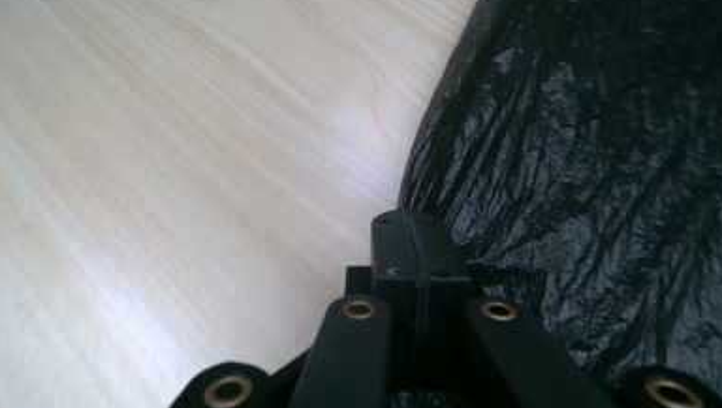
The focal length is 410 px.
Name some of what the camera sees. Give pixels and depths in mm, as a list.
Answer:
- bag [613,156]: 128 mm

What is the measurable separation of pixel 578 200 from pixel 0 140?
0.19 m

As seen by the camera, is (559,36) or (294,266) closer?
(294,266)

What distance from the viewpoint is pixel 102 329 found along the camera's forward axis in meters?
0.11

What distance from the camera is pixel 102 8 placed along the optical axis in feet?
0.56

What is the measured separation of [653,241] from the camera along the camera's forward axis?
0.11 metres

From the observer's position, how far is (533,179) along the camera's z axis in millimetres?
121

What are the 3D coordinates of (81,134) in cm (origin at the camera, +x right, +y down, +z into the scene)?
(-9.7, -2.4, 14.1)

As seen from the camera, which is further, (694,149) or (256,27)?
(256,27)

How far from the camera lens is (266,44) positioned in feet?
0.53

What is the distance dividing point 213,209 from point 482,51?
110 millimetres

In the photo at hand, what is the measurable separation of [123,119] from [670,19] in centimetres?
21.7

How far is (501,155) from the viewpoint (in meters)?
0.13

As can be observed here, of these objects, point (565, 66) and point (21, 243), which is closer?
point (21, 243)

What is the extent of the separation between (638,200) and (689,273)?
0.081ft

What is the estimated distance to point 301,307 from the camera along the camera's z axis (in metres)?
0.12

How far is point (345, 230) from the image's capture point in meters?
0.13

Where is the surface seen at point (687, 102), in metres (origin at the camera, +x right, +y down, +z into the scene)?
(0.116, -0.036, 0.144)
